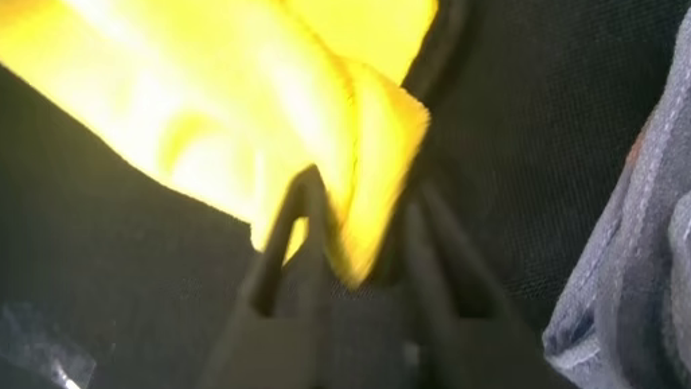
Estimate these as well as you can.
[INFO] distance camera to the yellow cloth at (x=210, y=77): 152 millimetres
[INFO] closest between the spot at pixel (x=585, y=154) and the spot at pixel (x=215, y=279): The spot at pixel (x=585, y=154)
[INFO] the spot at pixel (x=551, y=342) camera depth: 164 millimetres
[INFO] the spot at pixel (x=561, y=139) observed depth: 164 millimetres
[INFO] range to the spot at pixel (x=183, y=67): 154 millimetres
